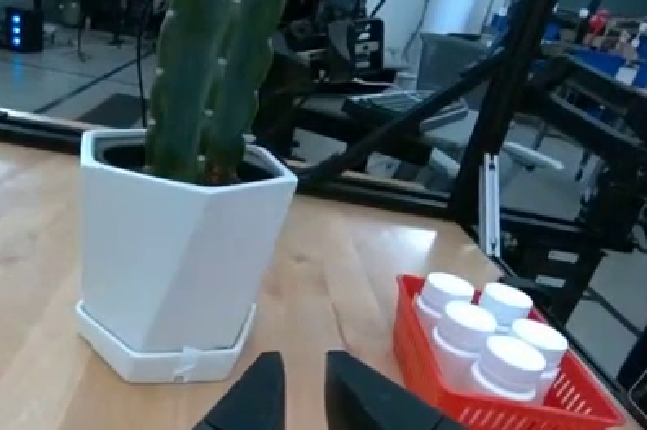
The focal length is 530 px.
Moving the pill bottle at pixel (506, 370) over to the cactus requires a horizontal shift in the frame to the left.
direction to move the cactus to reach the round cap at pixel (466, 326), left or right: right
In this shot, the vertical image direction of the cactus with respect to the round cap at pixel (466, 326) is up.
